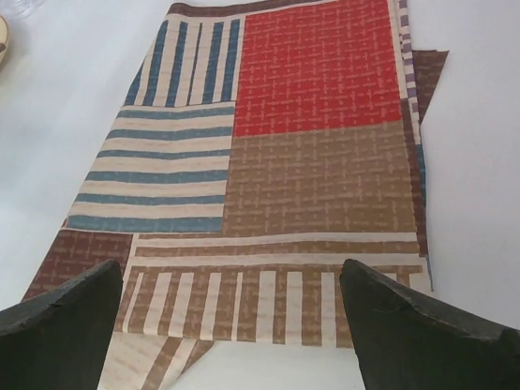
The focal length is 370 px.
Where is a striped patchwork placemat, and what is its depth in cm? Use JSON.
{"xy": [260, 161], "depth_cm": 34.4}
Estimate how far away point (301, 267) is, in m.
0.29
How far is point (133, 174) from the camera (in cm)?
36.9
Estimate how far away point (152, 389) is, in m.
0.28
